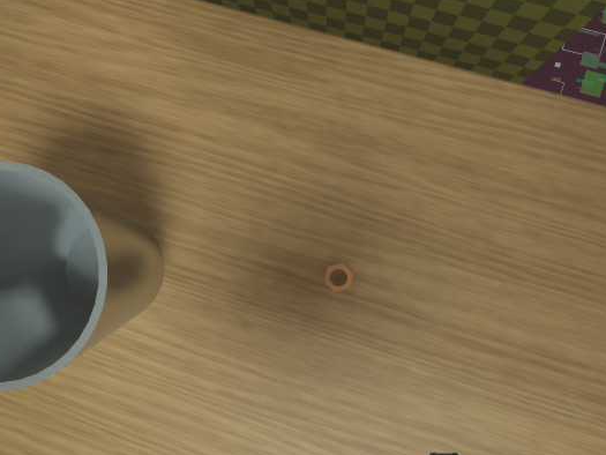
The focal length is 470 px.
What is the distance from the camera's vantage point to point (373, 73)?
0.240m

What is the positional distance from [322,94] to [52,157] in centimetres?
14.8

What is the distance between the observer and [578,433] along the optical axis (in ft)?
0.735

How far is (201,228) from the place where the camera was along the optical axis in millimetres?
240

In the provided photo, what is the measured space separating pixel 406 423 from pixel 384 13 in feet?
2.762

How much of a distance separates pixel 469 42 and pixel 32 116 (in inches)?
33.83

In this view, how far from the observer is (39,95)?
0.250m

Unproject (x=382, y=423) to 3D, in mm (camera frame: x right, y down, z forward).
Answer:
(39, 97, 229)

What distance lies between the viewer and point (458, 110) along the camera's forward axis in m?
0.237

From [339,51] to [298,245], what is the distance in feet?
0.333

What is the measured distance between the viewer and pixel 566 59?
1133 millimetres

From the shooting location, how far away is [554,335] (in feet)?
0.746

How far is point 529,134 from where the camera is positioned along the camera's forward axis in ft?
0.768

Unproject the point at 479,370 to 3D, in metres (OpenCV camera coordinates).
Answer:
(0.086, 0.069, 0.228)
